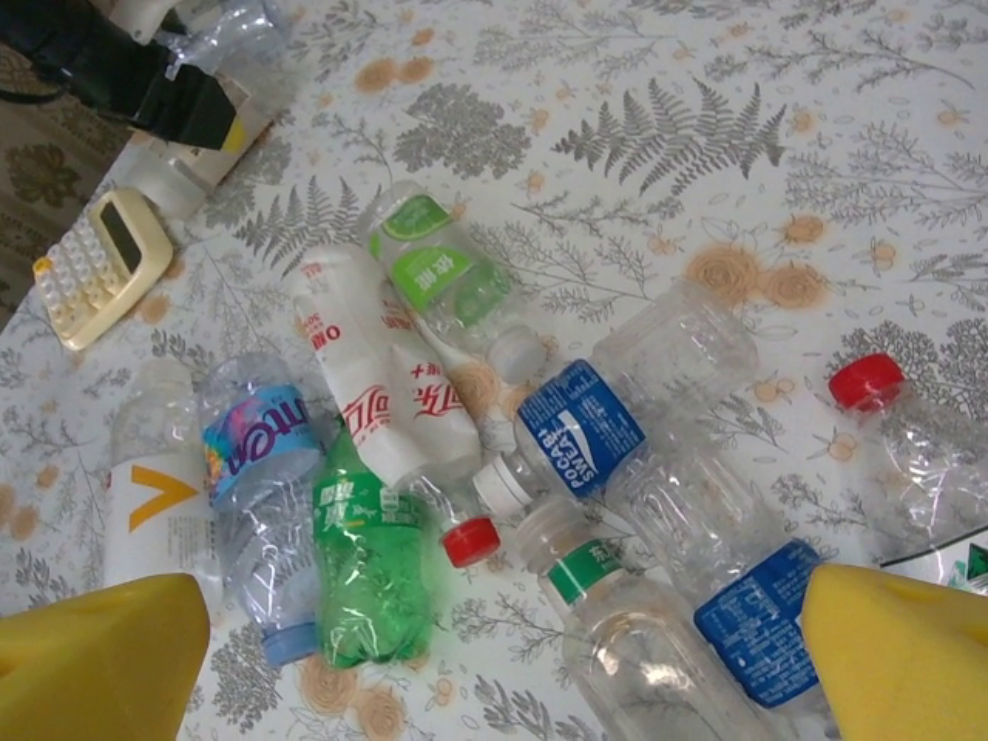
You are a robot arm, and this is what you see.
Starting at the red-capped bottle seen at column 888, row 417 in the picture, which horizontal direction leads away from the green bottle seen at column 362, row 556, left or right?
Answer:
right
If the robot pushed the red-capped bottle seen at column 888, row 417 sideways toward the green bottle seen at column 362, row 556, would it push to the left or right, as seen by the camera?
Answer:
left
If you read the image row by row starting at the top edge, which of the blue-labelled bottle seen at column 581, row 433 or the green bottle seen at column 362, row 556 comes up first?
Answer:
the blue-labelled bottle
